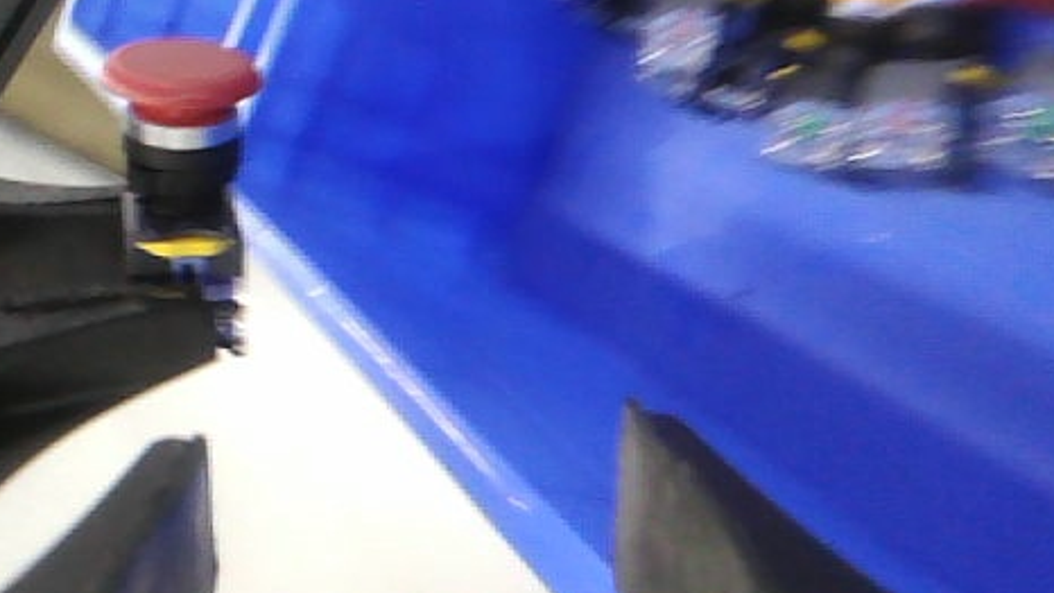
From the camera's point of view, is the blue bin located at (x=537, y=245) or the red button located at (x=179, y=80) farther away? the blue bin
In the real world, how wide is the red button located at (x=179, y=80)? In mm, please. 36 mm
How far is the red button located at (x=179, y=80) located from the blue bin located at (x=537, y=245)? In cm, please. 32.4 cm
